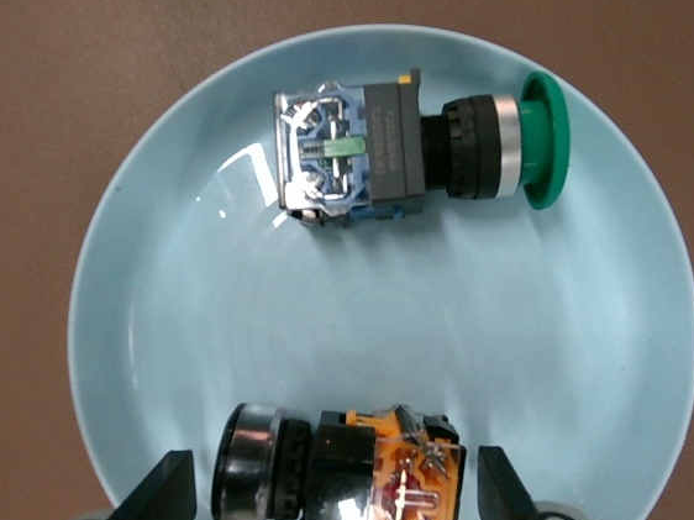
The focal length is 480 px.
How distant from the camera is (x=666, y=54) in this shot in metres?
0.156

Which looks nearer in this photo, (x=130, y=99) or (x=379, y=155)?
(x=379, y=155)

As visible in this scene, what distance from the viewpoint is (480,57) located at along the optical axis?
0.463 ft

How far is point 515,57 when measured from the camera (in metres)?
0.137

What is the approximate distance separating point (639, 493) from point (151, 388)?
155mm

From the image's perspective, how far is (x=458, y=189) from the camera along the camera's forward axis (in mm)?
134

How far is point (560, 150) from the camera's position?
0.411 ft

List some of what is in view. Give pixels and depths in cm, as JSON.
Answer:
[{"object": "orange switch", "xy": [341, 482], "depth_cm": 12.7}, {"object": "chunky blue-and-green push-button switch", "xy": [401, 148], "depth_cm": 12.8}, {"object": "glossy light-blue round plate", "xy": [587, 346], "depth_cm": 15.1}]

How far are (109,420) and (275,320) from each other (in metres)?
0.058

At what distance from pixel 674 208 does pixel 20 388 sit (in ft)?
0.745

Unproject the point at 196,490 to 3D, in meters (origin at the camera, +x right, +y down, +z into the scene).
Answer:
(-0.048, 0.074, 0.151)

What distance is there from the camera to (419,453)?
130mm

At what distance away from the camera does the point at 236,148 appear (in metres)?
0.156

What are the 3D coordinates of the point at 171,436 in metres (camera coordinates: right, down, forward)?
(-0.057, 0.057, 0.154)

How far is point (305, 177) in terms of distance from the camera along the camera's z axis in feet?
0.435

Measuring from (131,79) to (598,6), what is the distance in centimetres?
15.8
